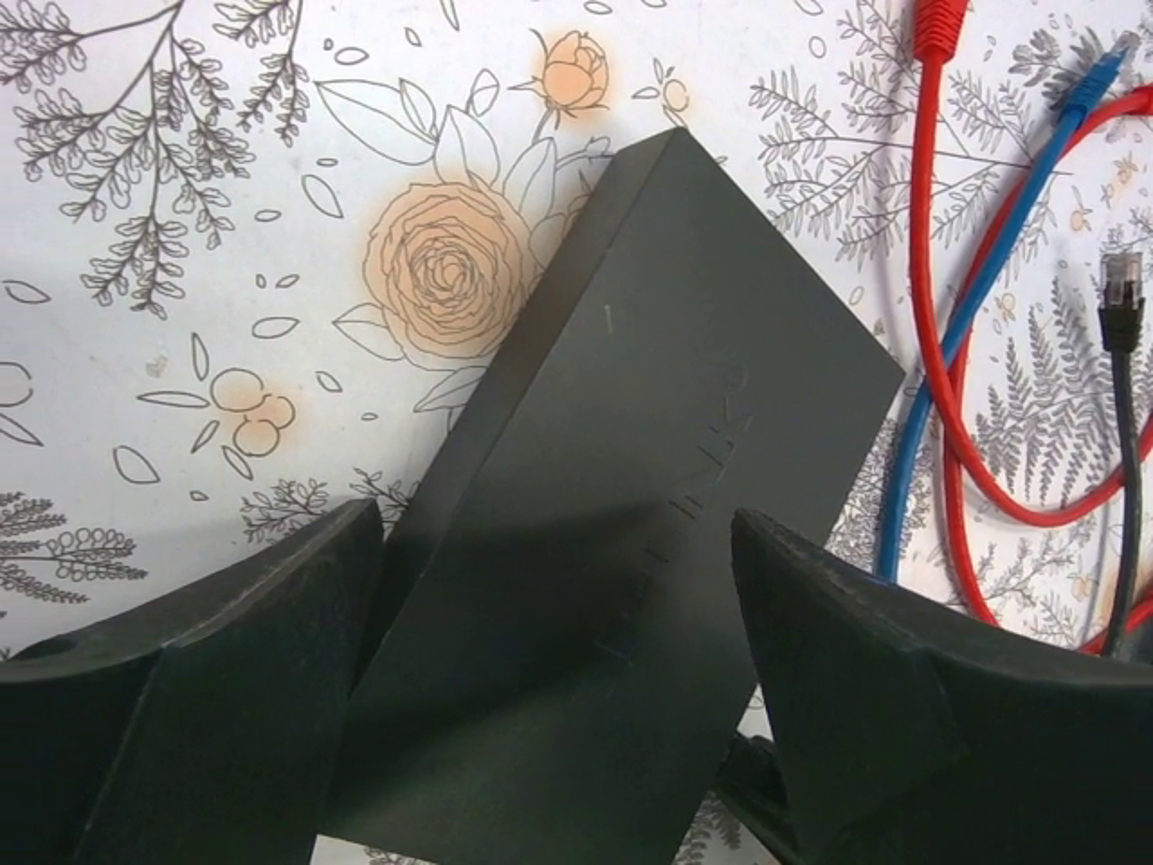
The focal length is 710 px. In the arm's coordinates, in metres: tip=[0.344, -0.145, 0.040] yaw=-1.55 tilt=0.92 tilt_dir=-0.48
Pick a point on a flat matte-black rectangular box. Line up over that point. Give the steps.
Flat matte-black rectangular box: pixel (613, 541)
Where the gripper would land: (555, 524)
Gap right in the picture ≈ 0.013 m
Gap up in the picture ≈ -0.004 m
Picture right, in the arm's axes = (cos(yaw), sin(yaw)) = (cos(-1.55), sin(-1.55)) = (0.021, -1.000)
Picture up, in the arm's axes = (-sin(yaw), cos(yaw)) = (1.000, 0.021)
Move = gap right × picture right + gap up × picture up = 0.013 × (0.021, -1.000) + (-0.004) × (1.000, 0.021) = (-0.004, -0.013) m
New position = tip + move = (0.344, -0.145) + (-0.004, -0.013) = (0.340, -0.158) m
Length of the move = √((-0.004)² + (-0.013)²) = 0.014 m
Lined up before moving (within 0.02 m)? 0.014 < 0.02, so yes
